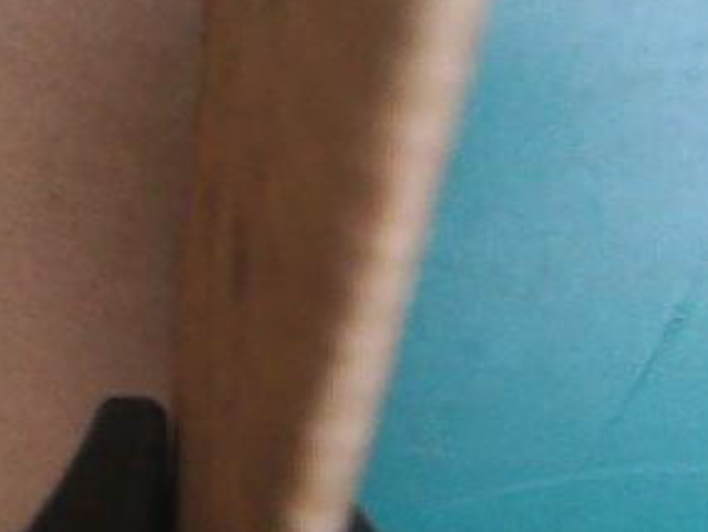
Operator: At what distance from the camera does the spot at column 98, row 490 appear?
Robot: 0.097m
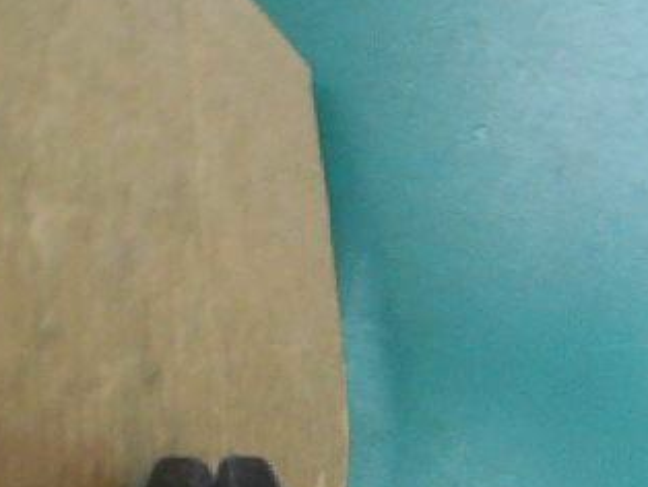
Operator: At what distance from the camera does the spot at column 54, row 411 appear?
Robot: 0.106m
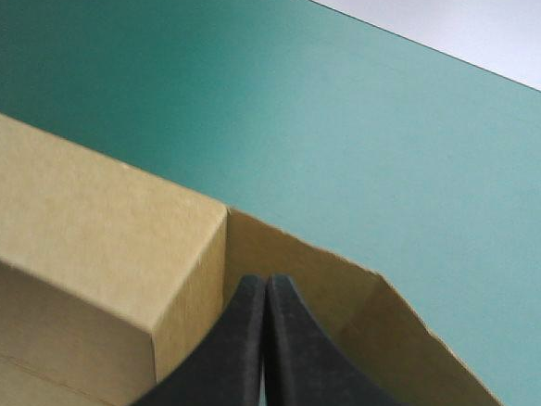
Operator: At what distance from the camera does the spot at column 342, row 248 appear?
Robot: 0.462m
